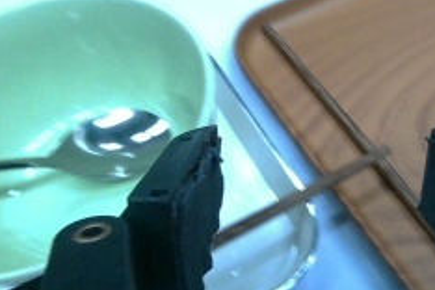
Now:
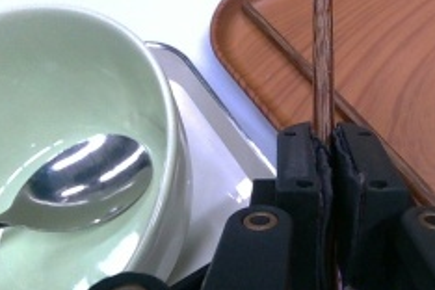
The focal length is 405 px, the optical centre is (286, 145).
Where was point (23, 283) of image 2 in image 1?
[49, 221]
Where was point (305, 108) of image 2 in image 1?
[307, 111]
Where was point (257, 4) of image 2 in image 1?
[276, 26]
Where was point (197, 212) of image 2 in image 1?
hidden
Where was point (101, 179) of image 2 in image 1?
[136, 141]
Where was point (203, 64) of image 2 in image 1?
[224, 66]
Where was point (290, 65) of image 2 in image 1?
[298, 77]
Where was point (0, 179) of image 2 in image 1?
[43, 133]
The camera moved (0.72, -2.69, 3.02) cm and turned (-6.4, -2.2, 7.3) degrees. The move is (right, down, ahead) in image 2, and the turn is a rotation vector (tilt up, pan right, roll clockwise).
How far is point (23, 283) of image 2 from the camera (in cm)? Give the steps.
Match in image 1: (49, 221)
Lens distortion: small
With the camera's turn undone = (49, 221) rotated by (6.4, 2.2, -7.3) degrees = (82, 201)
Shift in y = 201 − 283 = -82 px
Pixels from centre = 201 − 145 = 56 px
Depth = (focal length × move down − pixels from centre × move ahead) / shift = (405 × (-2.69) − 56 × 3.02) / (-82) = (-1089.45 − 169.12) / (-82) = -1258.57 / (-82) = 15.3 cm
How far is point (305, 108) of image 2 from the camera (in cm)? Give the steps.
Match in image 1: (307, 111)
Lens distortion: small
With the camera's turn undone = (307, 111) rotated by (6.4, 2.2, -7.3) degrees = (316, 61)
Shift in y = 61 − 108 = -47 px
Pixels from centre = 61 − 145 = -84 px
Depth = (focal length × move down − pixels from centre × move ahead) / shift = (405 × (-2.69) − (-84) × 3.02) / (-47) = (-1089.45 − (-253.68)) / (-47) = -835.77 / (-47) = 17.8 cm
